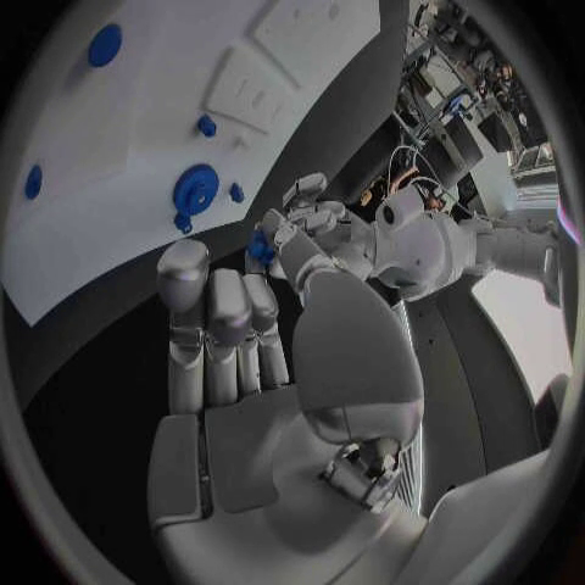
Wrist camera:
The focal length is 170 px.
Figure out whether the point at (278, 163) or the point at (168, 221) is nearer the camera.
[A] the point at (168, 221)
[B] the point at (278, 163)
A
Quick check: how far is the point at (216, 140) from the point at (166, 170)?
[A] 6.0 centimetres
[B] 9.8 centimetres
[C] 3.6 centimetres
A
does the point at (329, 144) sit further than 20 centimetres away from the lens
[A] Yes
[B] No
A
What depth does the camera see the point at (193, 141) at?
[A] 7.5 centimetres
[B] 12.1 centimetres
B
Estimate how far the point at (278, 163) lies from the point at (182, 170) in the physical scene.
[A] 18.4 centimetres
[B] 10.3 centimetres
A
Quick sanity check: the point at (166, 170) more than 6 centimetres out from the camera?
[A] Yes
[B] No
A
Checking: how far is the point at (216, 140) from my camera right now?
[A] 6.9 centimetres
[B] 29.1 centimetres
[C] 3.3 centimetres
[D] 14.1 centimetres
D
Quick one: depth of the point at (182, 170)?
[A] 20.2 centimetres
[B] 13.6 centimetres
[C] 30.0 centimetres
B
